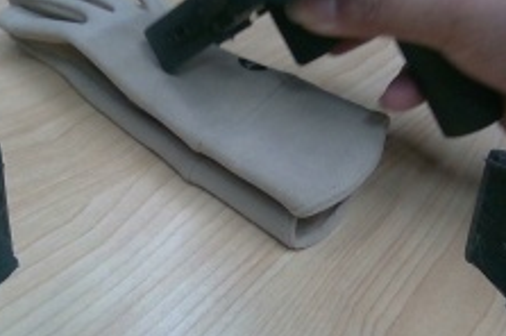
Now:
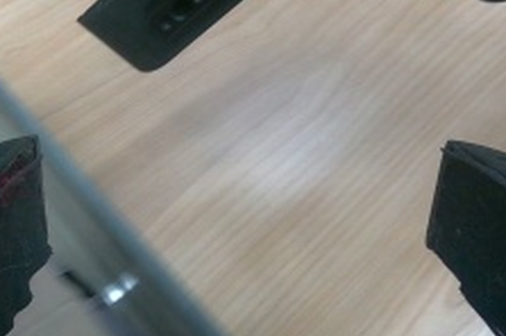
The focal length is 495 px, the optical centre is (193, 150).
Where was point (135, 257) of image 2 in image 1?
out of view
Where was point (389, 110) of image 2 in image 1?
[204, 231]
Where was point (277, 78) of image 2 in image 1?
[61, 191]
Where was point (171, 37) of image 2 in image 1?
moved
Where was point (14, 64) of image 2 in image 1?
out of view
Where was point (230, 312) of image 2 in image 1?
out of view
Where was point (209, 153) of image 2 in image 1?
out of view
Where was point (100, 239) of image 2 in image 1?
out of view
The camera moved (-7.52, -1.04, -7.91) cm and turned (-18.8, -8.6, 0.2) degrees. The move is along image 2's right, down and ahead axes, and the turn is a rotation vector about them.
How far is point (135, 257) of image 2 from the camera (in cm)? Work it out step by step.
Match in image 1: out of view, so can't triangulate
Depth: about 14.5 cm
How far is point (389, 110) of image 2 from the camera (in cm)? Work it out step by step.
Match in image 1: (204, 231)
Lens distortion: small
With the camera's turn undone = (204, 231) rotated by (18.8, 8.6, -0.2) degrees = (280, 67)
Shift in x = 280 - 389 = -109 px
Pixels from centre = 280 - 193 = 87 px
Depth = (focal length * move right - pixels from centre * move ahead) / shift = (495 * (-7.52) - 87 * (-7.91)) / (-109) = (-3722.4 - (-688.17)) / (-109) = -3034.23 / (-109) = 27.8 cm
